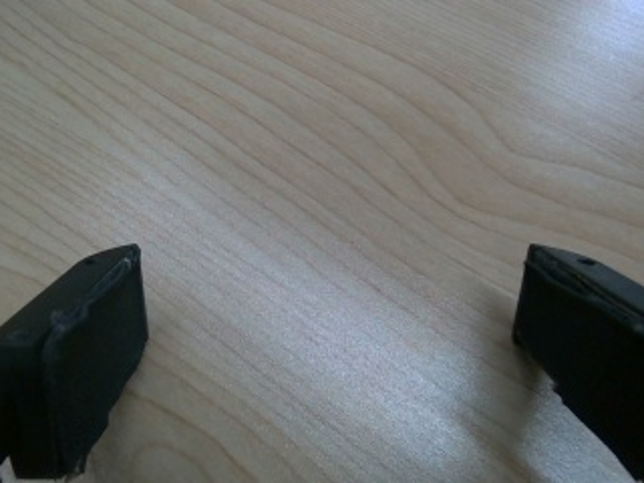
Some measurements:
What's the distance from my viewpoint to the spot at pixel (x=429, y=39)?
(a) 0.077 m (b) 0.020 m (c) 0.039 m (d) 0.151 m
d
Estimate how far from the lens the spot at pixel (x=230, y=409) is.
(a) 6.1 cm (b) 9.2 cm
b
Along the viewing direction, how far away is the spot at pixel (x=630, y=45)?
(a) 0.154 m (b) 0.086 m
a
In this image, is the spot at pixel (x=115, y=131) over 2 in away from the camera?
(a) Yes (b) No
a
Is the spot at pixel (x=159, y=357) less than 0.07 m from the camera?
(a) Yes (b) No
b
